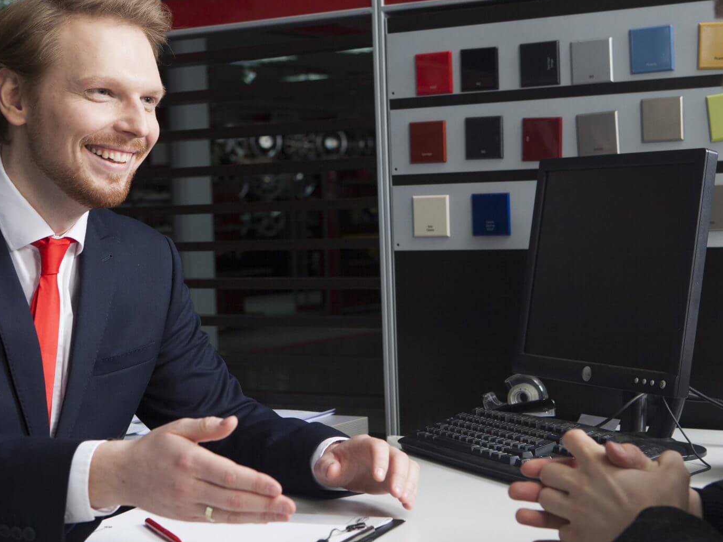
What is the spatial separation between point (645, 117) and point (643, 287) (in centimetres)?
56

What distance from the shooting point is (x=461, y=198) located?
2.43 meters

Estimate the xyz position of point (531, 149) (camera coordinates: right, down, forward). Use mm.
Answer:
(390, -278, 2325)

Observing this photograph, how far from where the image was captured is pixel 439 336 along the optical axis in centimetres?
250

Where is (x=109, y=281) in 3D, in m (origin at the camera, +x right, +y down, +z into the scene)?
(-0.43, 0.02, 1.74)

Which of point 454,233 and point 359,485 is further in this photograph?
point 454,233

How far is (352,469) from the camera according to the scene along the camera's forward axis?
1.45m

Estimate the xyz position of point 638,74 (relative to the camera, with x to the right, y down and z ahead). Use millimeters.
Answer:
(600, -427, 2207)

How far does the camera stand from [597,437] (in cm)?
162

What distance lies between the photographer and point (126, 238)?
1.86m

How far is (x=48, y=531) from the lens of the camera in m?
1.18

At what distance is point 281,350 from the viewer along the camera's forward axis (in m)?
7.90

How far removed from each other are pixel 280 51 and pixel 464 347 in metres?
1.02

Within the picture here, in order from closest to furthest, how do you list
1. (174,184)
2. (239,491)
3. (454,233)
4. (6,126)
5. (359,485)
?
(239,491) → (359,485) → (6,126) → (454,233) → (174,184)

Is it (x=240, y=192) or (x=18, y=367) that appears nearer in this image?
(x=18, y=367)

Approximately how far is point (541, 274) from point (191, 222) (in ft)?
23.1

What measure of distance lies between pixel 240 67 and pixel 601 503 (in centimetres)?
1278

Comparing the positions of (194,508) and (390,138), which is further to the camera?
(390,138)

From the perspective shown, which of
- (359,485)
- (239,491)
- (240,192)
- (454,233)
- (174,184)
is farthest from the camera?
(240,192)

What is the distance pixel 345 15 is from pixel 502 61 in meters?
0.45

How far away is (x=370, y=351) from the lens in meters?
8.53

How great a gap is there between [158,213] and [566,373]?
5.71 ft

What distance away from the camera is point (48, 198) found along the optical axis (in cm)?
175
